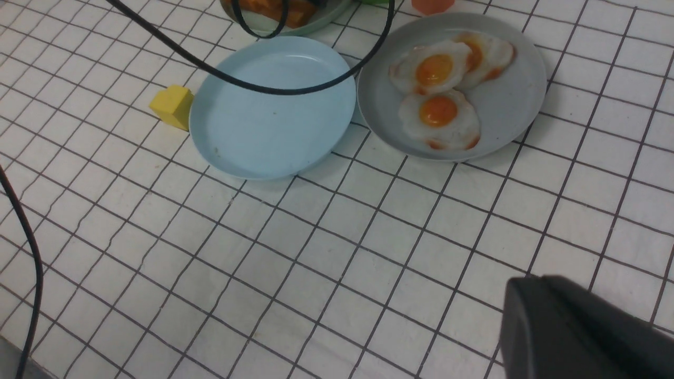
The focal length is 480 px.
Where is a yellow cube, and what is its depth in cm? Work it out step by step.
Position in the image: (171, 101)
Opposite edges: (167, 123), (180, 86)
Size in the image = √((180 − 167)² + (123 − 86)²) = 39 px
True size ≈ 4.4 cm
Depth = focal length × true size / size in the image = 480 × 4.4 / 39 = 54.2 cm
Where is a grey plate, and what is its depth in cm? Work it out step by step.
Position in the image: (506, 99)
Opposite edges: (357, 86), (545, 86)
Size in the image = 545 − 357 = 188 px
True size ≈ 18.7 cm
Depth = focal length × true size / size in the image = 480 × 18.7 / 188 = 47.7 cm
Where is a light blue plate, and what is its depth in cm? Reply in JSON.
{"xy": [263, 135], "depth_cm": 52.6}
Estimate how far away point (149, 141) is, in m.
0.555
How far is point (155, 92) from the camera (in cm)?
58.7
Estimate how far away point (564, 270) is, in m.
0.403
